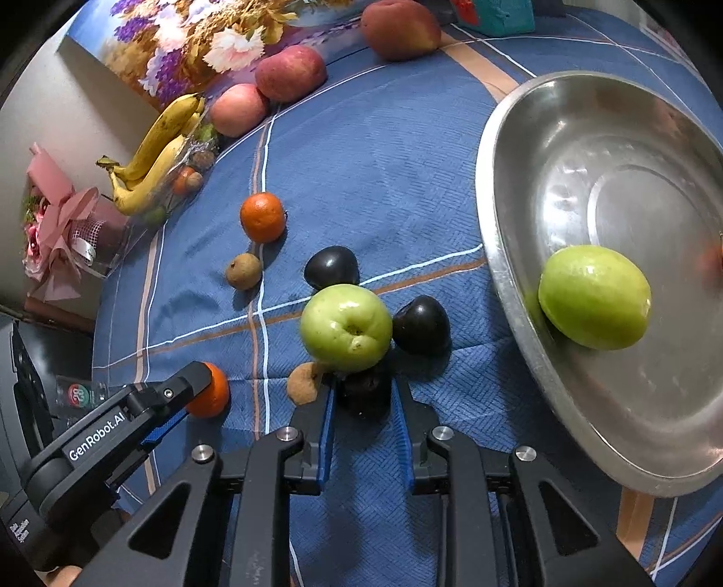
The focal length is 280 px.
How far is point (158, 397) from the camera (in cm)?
11.5
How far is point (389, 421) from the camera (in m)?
0.124
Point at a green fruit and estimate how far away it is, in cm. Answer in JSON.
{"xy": [593, 292], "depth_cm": 7.0}
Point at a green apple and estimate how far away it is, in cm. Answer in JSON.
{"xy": [345, 327], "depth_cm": 9.9}
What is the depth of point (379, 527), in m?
0.110
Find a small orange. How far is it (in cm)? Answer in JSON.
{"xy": [262, 215], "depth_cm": 16.2}
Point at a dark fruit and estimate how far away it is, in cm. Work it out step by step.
Location: (420, 327)
Edge pixels: (421, 295), (421, 354)
Span in the image = 354 − 295 = 59 px
Actual span ≈ 2.5 cm
Depth = focal length × actual span ÷ span in the image = 280 × 2.5 ÷ 59 = 11.9 cm
